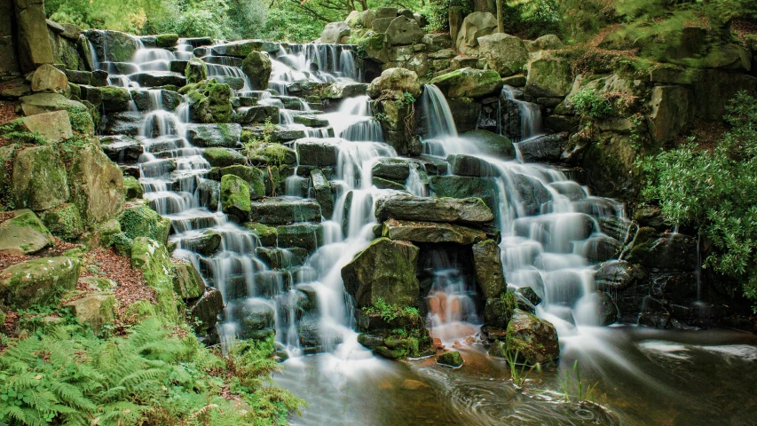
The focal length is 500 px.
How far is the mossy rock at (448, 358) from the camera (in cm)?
730.5
